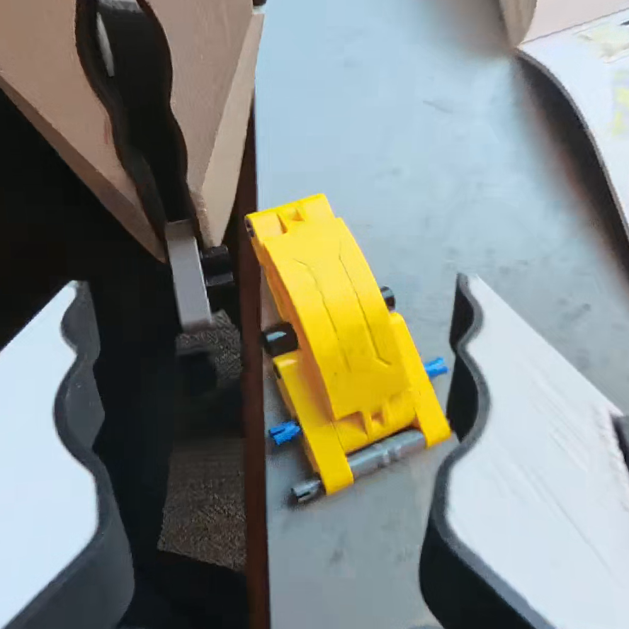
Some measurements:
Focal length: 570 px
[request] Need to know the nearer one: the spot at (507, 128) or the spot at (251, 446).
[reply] spot at (251, 446)
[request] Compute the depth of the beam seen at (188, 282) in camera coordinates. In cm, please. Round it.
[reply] 15
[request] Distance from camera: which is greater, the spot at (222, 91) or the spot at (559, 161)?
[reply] spot at (559, 161)
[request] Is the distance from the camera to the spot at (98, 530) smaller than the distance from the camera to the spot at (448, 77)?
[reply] yes
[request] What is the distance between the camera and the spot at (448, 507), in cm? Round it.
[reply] 8
